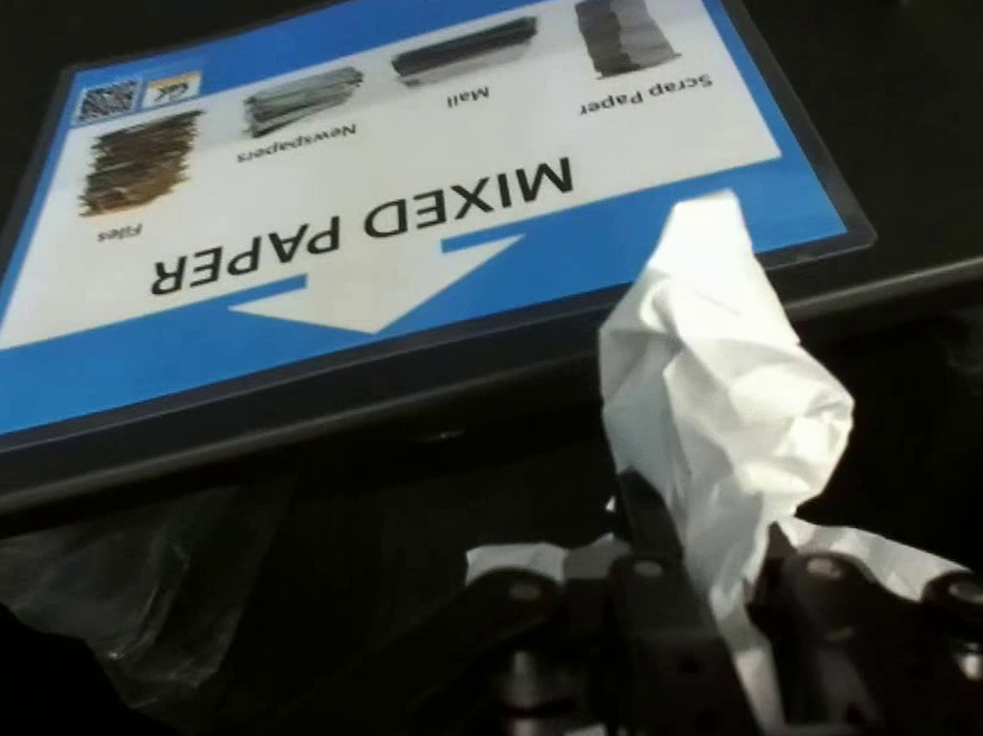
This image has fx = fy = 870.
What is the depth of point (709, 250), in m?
0.152
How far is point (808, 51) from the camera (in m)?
0.302
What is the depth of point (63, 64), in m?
0.415
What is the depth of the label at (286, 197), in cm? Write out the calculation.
Actual size ≈ 27.9 cm
Endpoints: (3, 271), (760, 74)
Size in the image = √((760 − 3)² + (271 − 74)²) = 782 px
Depth = focal length × actual size ÷ size in the image = 870 × 27.9 ÷ 782 = 31.0 cm
